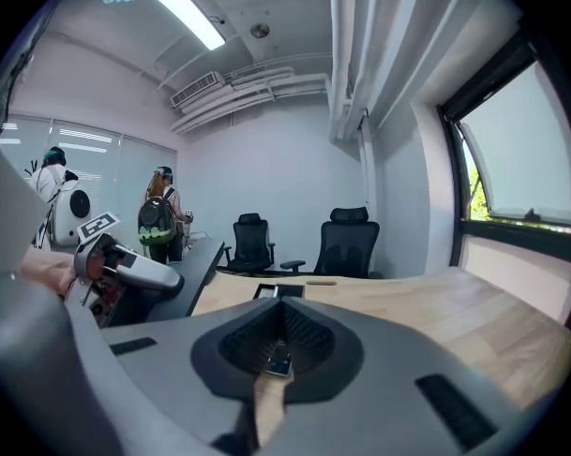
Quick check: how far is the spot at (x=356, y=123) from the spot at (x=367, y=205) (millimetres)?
About 890mm.
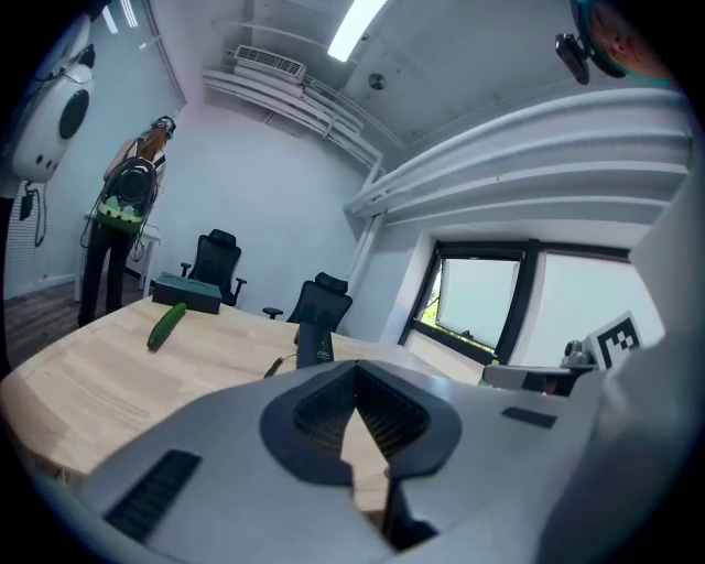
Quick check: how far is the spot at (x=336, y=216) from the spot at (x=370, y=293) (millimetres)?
About 1162mm.
